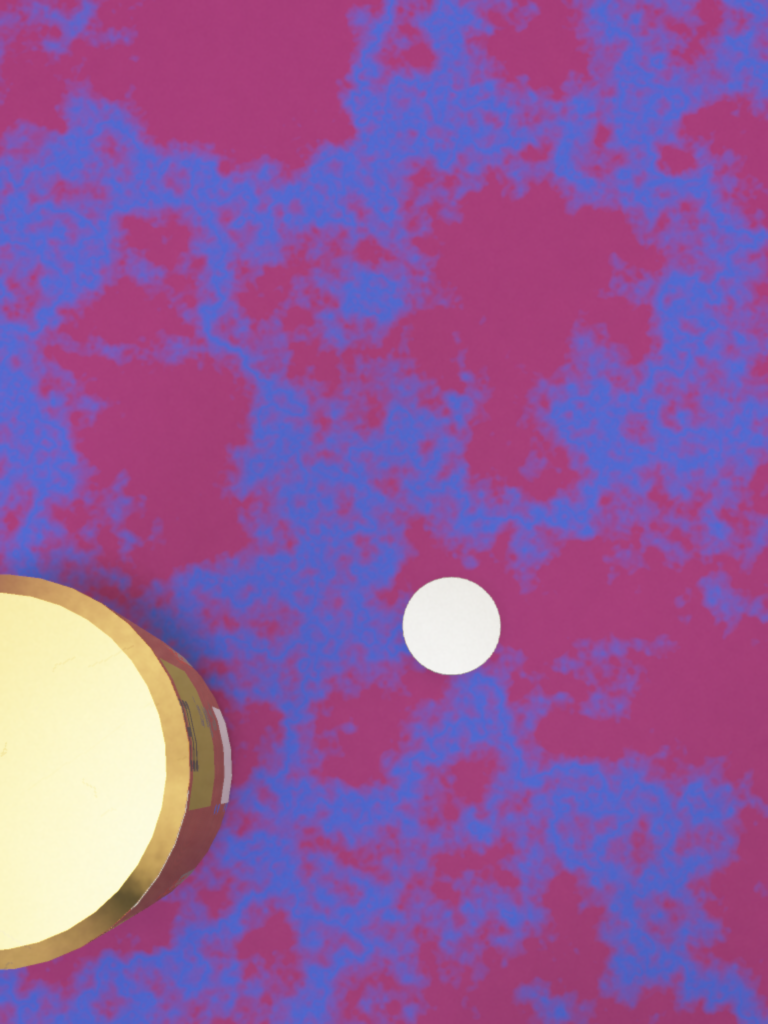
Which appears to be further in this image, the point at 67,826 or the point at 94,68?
the point at 94,68

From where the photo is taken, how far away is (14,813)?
1.080 ft

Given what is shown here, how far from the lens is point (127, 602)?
445 mm

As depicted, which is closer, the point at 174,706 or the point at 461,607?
the point at 174,706

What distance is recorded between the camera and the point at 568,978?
0.433 m

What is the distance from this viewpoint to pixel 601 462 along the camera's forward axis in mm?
451

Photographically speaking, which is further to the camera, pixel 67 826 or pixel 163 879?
pixel 163 879

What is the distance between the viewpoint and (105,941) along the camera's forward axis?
0.433m

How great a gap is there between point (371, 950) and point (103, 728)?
0.131 m

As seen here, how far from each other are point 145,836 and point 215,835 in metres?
0.103

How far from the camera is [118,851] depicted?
32.8cm

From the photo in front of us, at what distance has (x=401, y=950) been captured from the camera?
43.4 centimetres

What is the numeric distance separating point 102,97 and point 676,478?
179mm

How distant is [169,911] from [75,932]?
10.9 cm

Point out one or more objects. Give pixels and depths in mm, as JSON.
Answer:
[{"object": "coin", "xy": [451, 626], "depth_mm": 443}]

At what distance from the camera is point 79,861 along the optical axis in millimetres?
328

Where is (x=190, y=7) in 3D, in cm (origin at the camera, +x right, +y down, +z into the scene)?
(-5.1, -13.3, 46.8)

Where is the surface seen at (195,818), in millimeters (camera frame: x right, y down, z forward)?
(-38, 62, 359)
